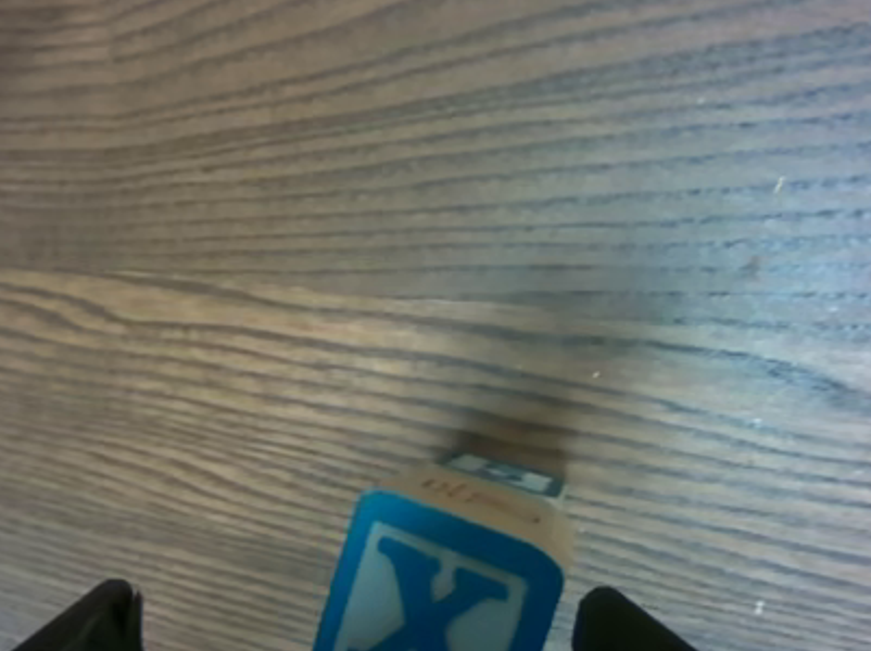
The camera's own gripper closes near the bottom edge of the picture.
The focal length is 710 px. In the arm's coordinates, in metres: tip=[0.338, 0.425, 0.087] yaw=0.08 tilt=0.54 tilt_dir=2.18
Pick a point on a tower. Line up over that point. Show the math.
Tower: at (435, 626)
Going straight down, the gripper lands at: (374, 624)
Error right in the image ≈ 0.008 m
Error up in the image ≈ 0.000 m
Image right, in the arm's axes = (cos(yaw), sin(yaw)) = (cos(0.08), sin(0.08)) = (0.997, 0.080)
Image up, in the arm's axes = (-sin(yaw), cos(yaw)) = (-0.080, 0.997)
Move = error right × image right + error up × image up = 0.008 × (0.997, 0.080) + 0.000 × (-0.080, 0.997) = (0.008, 0.001) m
New position = tip + move = (0.338, 0.425) + (0.008, 0.001) = (0.346, 0.426) m
Length of the move = √(0.008² + 0.001²) = 0.008 m
Lined up before the move (within 0.02 m)? 0.008 < 0.02, so yes
